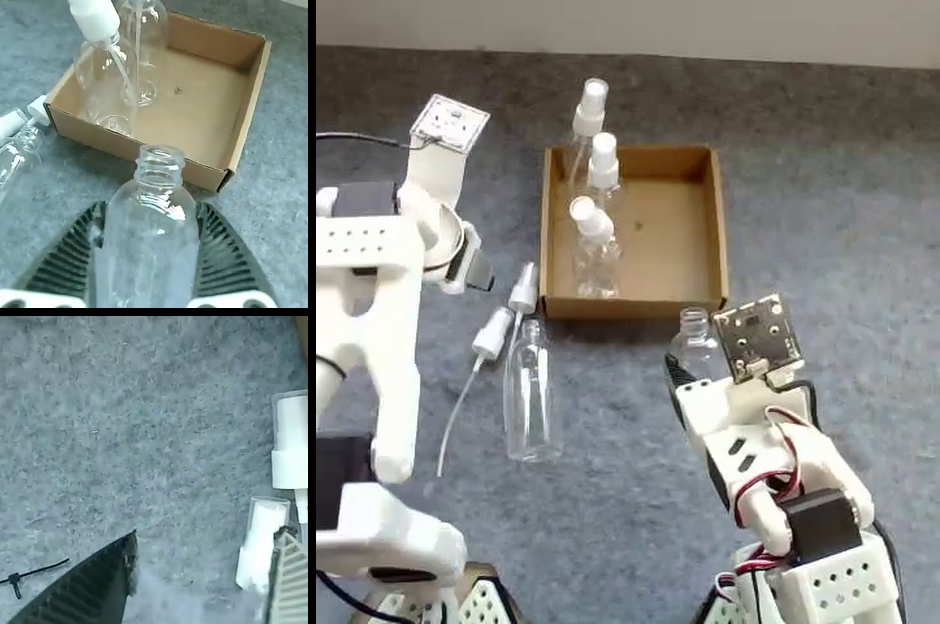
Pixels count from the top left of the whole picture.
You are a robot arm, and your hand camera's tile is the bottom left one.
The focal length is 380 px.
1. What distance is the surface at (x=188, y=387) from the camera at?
0.186 meters.
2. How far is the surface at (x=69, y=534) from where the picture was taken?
0.203 meters.
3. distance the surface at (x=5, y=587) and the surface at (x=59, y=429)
0.094 meters.
